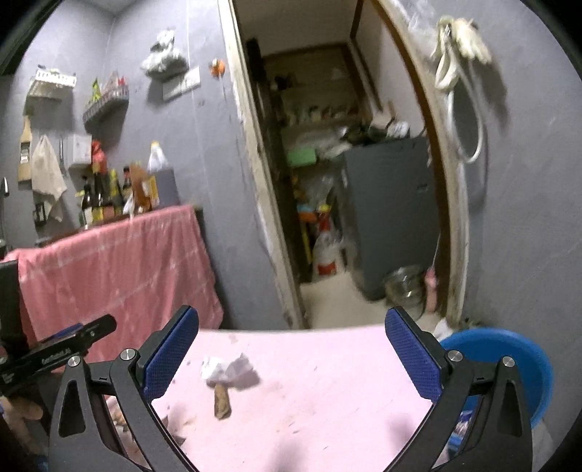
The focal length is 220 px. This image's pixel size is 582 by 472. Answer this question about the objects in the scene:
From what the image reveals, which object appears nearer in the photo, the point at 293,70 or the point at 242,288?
the point at 242,288

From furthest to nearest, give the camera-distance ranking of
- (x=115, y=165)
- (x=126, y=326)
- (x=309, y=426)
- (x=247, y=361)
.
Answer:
1. (x=115, y=165)
2. (x=126, y=326)
3. (x=247, y=361)
4. (x=309, y=426)

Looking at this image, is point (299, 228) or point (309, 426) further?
point (299, 228)

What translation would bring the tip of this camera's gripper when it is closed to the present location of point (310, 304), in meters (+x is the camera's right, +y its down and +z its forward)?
(0.134, 0.365, 1.250)

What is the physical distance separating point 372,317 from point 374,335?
34.34 inches

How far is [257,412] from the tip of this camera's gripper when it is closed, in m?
0.191

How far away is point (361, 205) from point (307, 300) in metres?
0.722

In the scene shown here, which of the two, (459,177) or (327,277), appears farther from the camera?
(327,277)

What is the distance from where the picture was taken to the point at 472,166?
595mm

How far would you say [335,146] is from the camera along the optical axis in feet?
5.530

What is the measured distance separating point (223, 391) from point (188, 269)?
1.417 feet

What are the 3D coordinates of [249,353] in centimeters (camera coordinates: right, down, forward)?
(-6.4, 18.3, 32.8)

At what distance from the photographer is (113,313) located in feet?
1.023

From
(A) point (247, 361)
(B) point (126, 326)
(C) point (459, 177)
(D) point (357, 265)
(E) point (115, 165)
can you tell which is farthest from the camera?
(D) point (357, 265)

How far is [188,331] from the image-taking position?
0.307 feet

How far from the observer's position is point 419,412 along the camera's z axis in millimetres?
151

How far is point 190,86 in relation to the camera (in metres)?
0.639

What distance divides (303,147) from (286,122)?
0.974 feet

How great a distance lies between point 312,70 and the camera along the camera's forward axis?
1.677 meters

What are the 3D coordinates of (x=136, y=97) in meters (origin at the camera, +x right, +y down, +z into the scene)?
(-0.682, -0.647, 0.665)

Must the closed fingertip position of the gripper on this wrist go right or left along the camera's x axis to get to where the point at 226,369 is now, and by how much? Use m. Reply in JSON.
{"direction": "left", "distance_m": 0.078}

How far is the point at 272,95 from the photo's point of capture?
5.791 ft

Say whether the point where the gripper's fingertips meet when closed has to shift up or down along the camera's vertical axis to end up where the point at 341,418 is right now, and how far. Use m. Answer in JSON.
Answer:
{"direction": "down", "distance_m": 0.155}

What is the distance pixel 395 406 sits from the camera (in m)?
0.173

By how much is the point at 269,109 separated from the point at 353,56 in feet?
3.491

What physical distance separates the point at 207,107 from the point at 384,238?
3.328 ft

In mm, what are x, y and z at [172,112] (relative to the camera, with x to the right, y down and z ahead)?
(-448, -503, 675)
